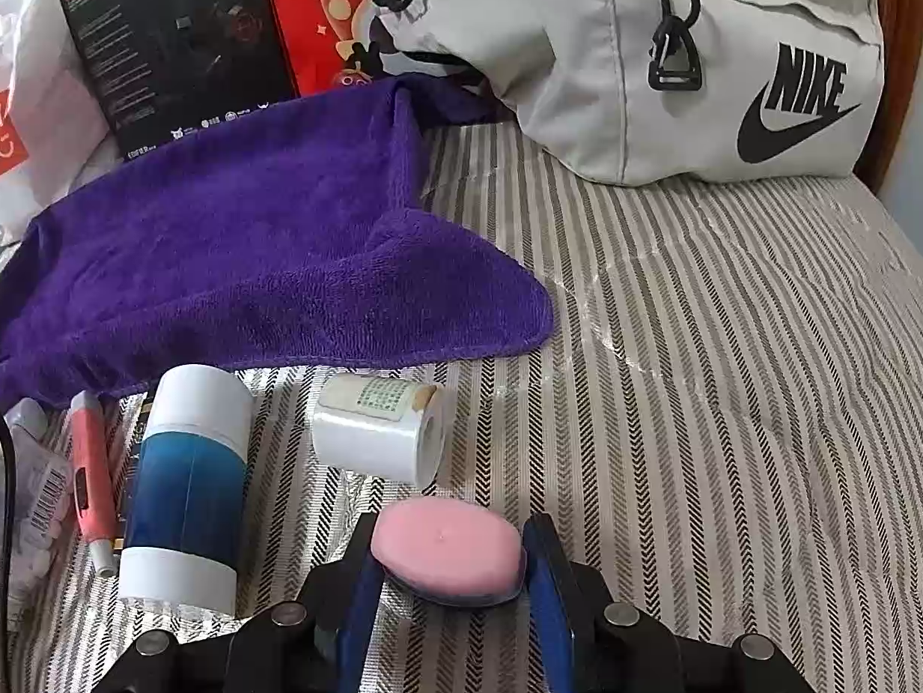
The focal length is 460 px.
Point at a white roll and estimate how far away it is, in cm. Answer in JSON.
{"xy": [379, 432], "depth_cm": 11.5}
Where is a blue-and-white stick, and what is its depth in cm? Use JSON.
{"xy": [189, 485], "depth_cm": 11.0}
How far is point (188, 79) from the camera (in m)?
0.271
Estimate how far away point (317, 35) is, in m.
0.243
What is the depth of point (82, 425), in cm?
14.6
